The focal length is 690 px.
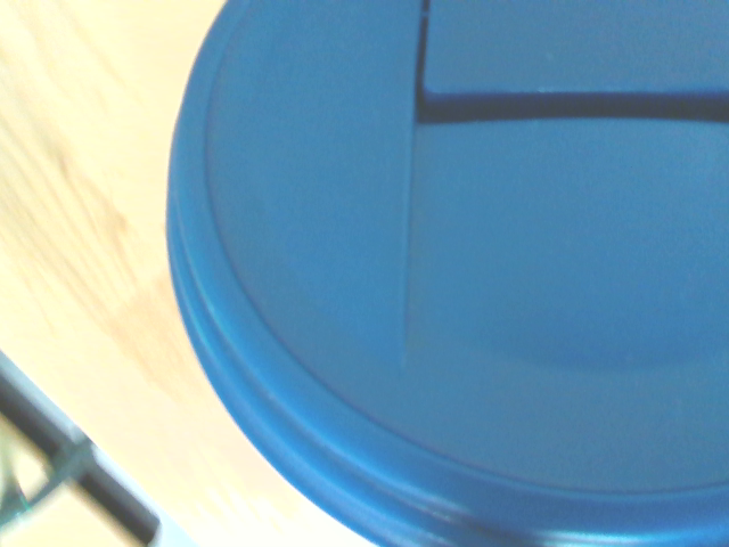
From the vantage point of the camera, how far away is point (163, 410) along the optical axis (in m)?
0.377

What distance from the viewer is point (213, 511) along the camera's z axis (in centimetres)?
39.4

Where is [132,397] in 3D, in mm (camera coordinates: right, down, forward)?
(-126, 66, 377)

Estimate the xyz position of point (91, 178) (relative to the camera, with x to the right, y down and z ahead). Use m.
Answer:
(-0.132, -0.047, 0.336)

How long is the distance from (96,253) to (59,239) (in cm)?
1.8

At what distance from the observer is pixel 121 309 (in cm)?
36.2

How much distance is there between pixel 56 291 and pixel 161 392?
0.075 m

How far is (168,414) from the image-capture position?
0.378m

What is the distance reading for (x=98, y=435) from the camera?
385 mm

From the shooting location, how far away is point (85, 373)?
374mm

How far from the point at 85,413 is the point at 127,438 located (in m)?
0.026

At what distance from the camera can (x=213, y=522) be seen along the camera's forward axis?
0.395 metres

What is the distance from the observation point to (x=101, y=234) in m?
0.349

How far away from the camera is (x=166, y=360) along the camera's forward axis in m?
0.367

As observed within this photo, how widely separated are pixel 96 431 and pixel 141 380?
42 millimetres

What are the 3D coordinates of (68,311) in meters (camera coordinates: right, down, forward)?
(-0.154, 0.019, 0.363)

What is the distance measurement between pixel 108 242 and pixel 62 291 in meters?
0.038
